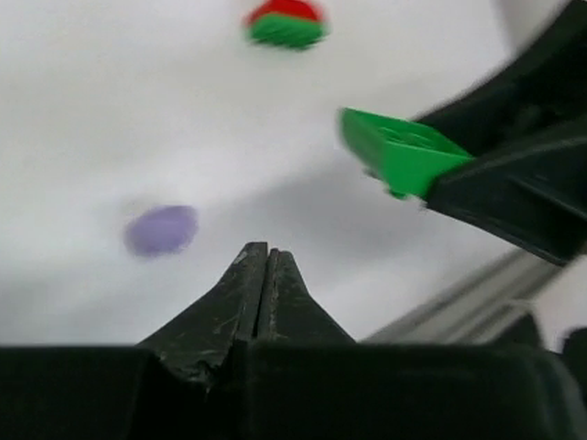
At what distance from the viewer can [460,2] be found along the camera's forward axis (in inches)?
26.43

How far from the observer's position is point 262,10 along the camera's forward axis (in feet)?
1.42

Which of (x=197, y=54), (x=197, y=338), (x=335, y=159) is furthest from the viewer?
(x=335, y=159)

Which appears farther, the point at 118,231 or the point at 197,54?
the point at 197,54

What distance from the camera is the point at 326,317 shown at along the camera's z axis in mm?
95

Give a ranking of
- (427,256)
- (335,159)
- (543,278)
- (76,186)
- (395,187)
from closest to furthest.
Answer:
1. (395,187)
2. (76,186)
3. (335,159)
4. (427,256)
5. (543,278)

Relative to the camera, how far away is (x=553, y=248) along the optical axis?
23.1 centimetres

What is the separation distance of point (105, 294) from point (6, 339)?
62 mm

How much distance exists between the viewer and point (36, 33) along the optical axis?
341 mm

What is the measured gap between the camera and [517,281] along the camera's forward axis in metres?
0.67

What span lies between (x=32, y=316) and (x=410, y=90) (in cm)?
42.7

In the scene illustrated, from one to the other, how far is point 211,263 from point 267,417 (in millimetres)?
370

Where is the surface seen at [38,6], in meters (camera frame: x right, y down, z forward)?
(-0.166, -0.139, 0.344)

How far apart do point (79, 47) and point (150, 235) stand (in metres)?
0.14

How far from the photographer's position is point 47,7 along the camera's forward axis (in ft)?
1.14

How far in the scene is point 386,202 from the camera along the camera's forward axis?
52.7 centimetres

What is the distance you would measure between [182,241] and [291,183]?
4.72 inches

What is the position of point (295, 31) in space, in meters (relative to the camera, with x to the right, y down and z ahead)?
(0.002, -0.158, 0.450)

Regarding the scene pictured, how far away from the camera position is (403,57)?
0.58m

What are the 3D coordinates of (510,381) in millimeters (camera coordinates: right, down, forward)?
(13, 10, 33)

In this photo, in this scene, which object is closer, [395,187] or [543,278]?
[395,187]

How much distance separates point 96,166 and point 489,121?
24.4 centimetres

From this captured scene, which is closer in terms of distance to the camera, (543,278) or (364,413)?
(364,413)
